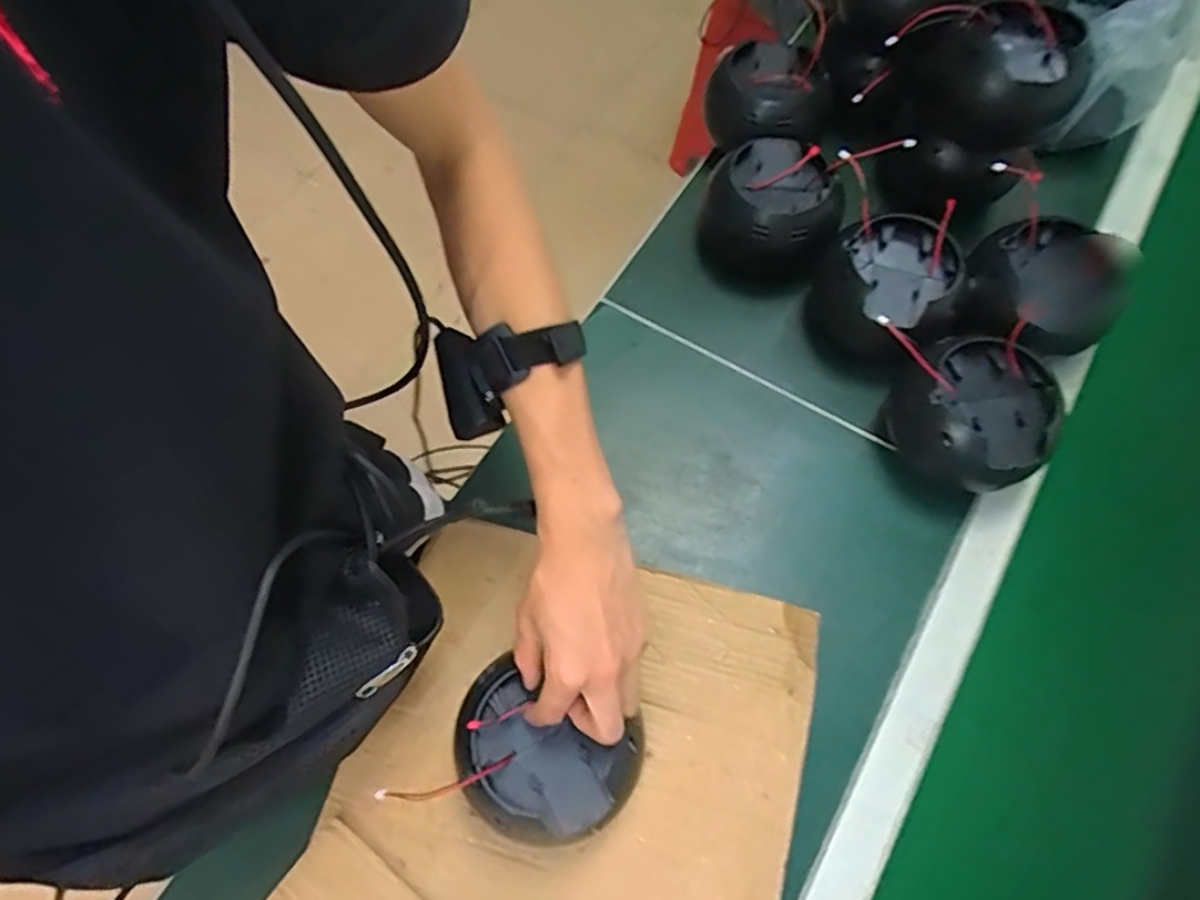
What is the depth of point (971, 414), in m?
0.545
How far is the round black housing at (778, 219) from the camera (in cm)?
70.6
